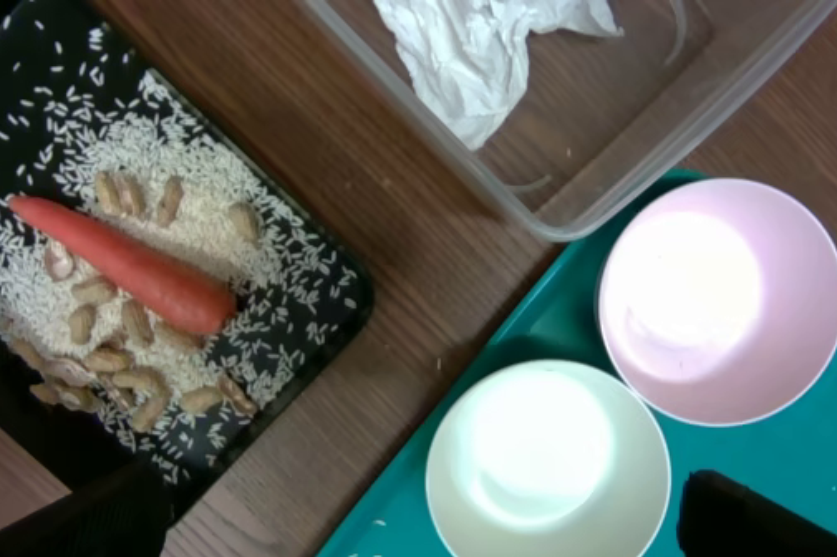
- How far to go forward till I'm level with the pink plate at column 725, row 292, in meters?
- The pink plate at column 725, row 292 is 0.195 m ahead.
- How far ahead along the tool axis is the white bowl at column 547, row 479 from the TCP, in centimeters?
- Around 15.4 cm to go.
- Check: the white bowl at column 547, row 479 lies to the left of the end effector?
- No
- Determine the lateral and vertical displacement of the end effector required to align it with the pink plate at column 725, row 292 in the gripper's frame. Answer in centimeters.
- The sideways and vertical offset from the gripper's axis to the pink plate at column 725, row 292 is 16.4 cm to the right and 5.3 cm down.
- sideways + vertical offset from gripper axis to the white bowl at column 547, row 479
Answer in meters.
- Shift 0.068 m to the right and 0.150 m down.
